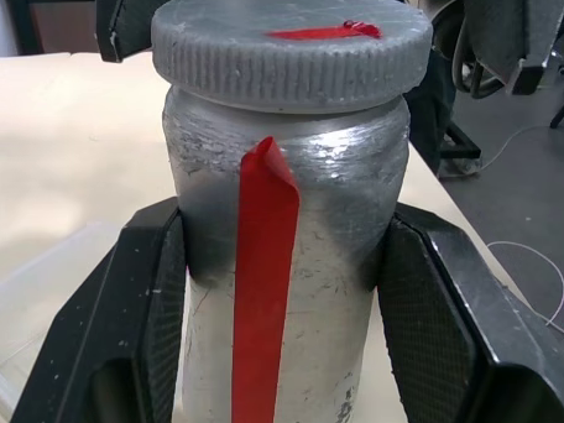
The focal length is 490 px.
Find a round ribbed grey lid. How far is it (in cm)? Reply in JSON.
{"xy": [215, 51], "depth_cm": 6.7}
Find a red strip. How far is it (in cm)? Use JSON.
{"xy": [267, 188], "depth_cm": 7.3}
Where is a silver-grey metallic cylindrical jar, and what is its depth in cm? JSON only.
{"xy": [260, 64], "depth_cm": 6.6}
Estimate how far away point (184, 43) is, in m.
0.07
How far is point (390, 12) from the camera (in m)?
0.08
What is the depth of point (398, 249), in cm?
8.3
